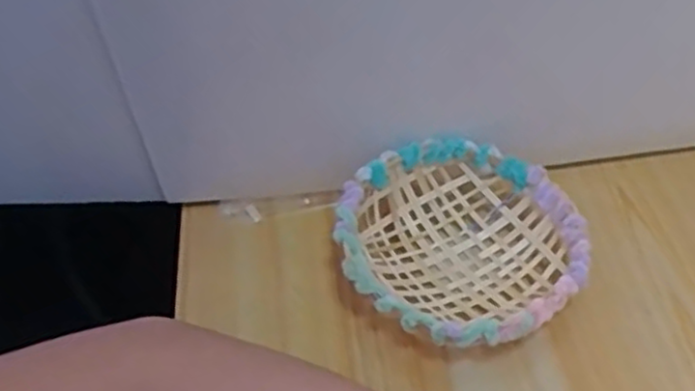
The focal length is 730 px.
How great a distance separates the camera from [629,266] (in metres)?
0.377

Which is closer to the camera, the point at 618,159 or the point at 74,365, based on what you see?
the point at 74,365

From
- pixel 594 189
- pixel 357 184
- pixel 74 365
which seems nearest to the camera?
pixel 74 365

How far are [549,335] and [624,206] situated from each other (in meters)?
0.111

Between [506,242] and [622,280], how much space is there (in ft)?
0.213

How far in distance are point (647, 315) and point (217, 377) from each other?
8.40 inches

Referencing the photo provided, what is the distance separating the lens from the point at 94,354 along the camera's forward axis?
287 mm

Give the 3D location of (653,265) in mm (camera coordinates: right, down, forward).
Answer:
(168, 38, 378)

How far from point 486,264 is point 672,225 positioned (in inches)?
4.64

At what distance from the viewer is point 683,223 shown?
1.318 ft

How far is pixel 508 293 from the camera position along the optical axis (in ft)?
1.194

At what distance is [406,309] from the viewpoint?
1.081 feet

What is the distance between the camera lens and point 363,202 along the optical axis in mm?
383

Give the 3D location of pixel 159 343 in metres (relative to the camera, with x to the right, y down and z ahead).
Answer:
(-0.072, 0.058, 0.295)

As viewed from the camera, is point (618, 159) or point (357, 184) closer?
point (357, 184)

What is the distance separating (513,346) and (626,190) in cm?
13.8

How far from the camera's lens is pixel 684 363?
0.329m

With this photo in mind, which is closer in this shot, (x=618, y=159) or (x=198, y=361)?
(x=198, y=361)

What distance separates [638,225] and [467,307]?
0.123m

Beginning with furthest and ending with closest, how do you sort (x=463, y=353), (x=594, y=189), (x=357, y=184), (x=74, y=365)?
(x=594, y=189) > (x=357, y=184) > (x=463, y=353) > (x=74, y=365)

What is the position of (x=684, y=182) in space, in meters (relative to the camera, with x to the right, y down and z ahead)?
(0.206, -0.008, 0.421)

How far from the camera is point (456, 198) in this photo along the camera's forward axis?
0.406 m

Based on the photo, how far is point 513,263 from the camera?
0.379 m
